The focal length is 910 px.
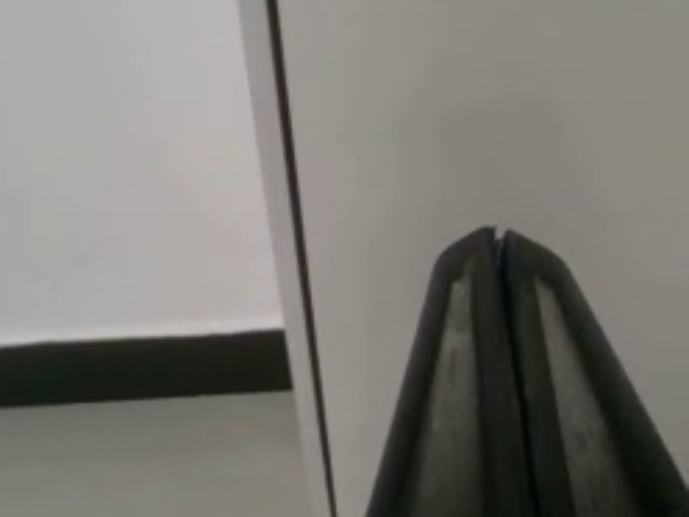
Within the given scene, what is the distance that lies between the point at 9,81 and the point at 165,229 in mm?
146

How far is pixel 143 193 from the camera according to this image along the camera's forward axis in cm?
66.8

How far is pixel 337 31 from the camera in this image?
0.283 m

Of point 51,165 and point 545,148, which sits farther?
point 51,165

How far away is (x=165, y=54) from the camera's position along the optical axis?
597mm

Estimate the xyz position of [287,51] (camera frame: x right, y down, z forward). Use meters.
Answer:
(-0.017, -0.063, 0.285)

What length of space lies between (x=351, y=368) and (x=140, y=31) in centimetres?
30.5

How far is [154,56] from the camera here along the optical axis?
1.964 ft

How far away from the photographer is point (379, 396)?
0.395 meters

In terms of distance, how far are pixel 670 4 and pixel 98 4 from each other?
390mm

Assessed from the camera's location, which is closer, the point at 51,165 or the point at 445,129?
the point at 445,129

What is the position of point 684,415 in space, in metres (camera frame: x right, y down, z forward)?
(0.165, 0.076, 0.428)

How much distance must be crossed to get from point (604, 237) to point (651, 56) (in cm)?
7.6

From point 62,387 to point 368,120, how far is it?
0.557 m

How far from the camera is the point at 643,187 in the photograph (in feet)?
1.090

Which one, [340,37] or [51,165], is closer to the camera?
[340,37]

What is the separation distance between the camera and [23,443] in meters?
0.766

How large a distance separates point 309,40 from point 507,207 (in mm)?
98

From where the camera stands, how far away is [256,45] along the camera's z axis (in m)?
0.281

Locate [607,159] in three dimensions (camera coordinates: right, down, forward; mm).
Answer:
(94, -35, 322)

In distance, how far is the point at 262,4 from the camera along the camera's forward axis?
0.893ft
